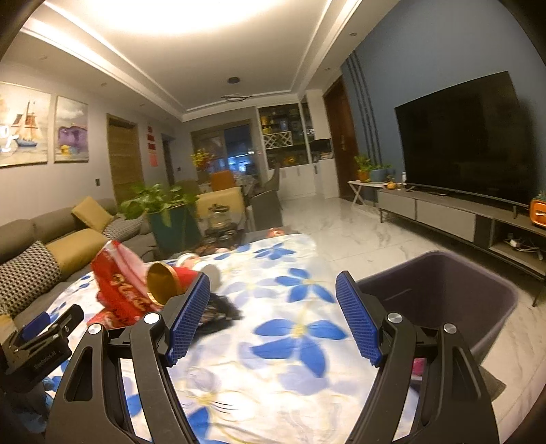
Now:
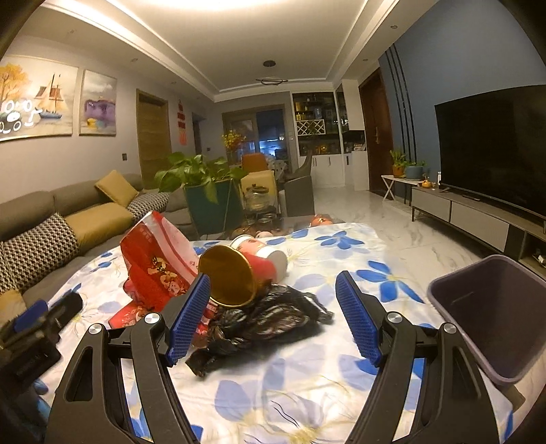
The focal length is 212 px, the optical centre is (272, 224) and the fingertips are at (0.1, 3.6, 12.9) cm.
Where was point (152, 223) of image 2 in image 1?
[112, 249]
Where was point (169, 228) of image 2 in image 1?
[125, 252]
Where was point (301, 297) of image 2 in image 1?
[217, 300]
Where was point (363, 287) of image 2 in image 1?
[278, 290]
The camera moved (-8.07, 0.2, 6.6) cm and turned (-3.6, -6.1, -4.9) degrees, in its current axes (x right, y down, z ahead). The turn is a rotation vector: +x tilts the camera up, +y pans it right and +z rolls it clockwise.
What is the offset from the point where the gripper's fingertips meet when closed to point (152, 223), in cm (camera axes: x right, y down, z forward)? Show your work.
Match in image 1: (112, 249)
Lens distortion: too large to triangulate
Depth by eye ≈ 19.0 cm
Right of the camera ≈ -12.2 cm
Down from the camera ≈ -0.1 cm
Offset = (right, down, depth) - fingertips = (-12.2, -0.1, 19.0) - (0.1, 3.6, 12.9) = (-12.3, -3.7, 6.1) cm
Between the fingers? no
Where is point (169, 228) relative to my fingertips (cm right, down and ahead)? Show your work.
Match in image 1: (125, 252)
Lens distortion: too large to triangulate
Depth by eye ≈ 20.7 cm
Right of the camera ≈ -11.0 cm
Down from the camera ≈ 0.4 cm
Offset = (right, down, depth) - fingertips = (-11.0, 0.4, 20.7) - (0.1, 3.6, 12.9) = (-11.1, -3.2, 7.8) cm
Between the fingers? no
